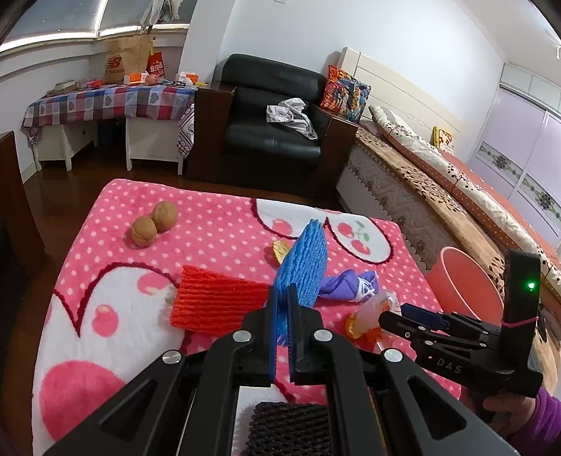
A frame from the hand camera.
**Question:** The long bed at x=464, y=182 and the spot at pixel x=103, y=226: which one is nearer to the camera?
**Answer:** The spot at pixel x=103, y=226 is nearer the lens.

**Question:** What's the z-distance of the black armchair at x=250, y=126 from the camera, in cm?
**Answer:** I'd say 113.5cm.

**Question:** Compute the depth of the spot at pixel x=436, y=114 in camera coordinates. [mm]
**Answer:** Roughly 1712mm from the viewpoint.

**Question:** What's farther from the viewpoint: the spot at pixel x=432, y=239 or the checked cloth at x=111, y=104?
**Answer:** I'd go with the checked cloth at x=111, y=104.

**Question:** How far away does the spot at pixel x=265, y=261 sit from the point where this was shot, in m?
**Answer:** Looks like 0.269m.

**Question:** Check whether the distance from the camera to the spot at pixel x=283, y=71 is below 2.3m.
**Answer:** yep

